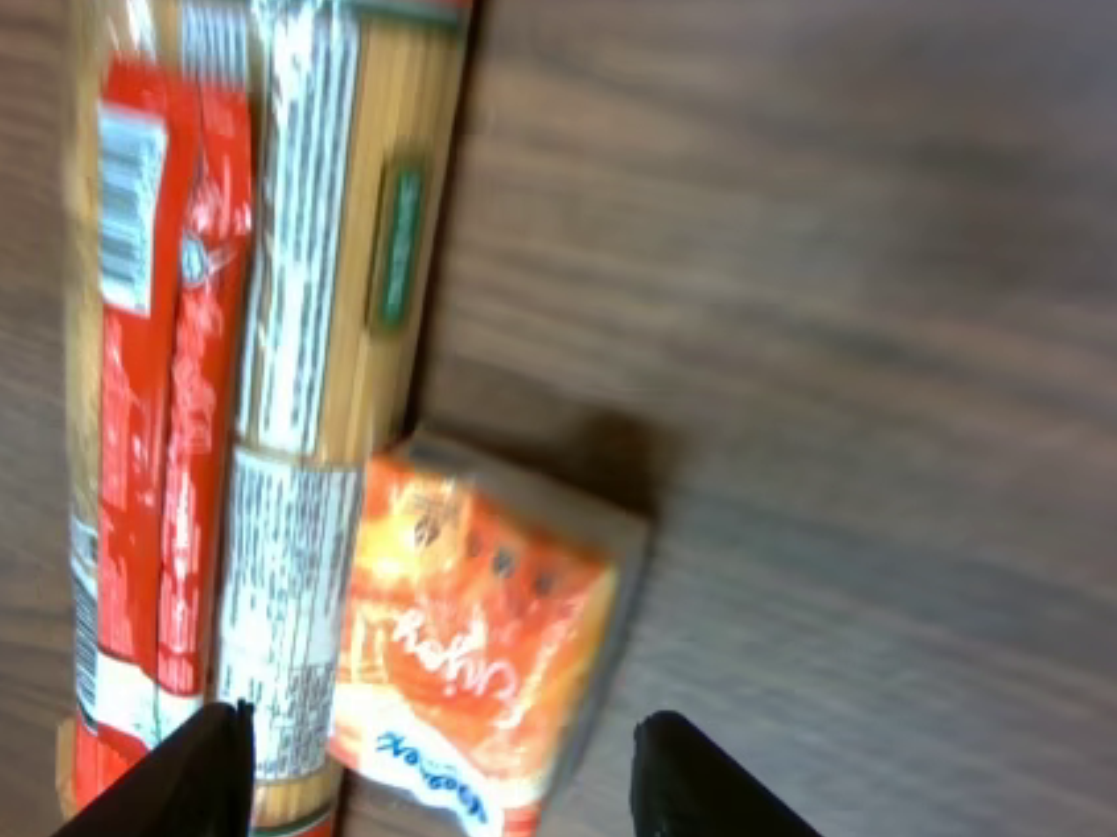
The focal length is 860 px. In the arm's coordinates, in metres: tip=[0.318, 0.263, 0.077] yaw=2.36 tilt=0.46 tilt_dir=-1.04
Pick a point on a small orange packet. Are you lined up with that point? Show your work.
Small orange packet: pixel (495, 561)
Going straight down, the gripper lands at: (609, 537)
Gap right in the picture ~ -0.019 m
Gap up in the picture ~ -0.006 m
Picture right, in the arm's axes = (cos(yaw), sin(yaw)) = (cos(2.36), sin(2.36)) = (-0.710, 0.704)
Picture up, in the arm's axes = (-sin(yaw), cos(yaw)) = (-0.704, -0.710)
Move = gap right * picture right + gap up * picture up = -0.019 * (-0.710, 0.704) + (-0.006) * (-0.704, -0.710) = (0.018, -0.009) m
Goal = tip + move = (0.318, 0.263) + (0.018, -0.009) = (0.336, 0.254) m
Distance to move = sqrt(0.018**2 + (-0.009)**2) = 0.02012 m
Lined up (within 0.02 m)? 0.02012 >= 0.02, so no
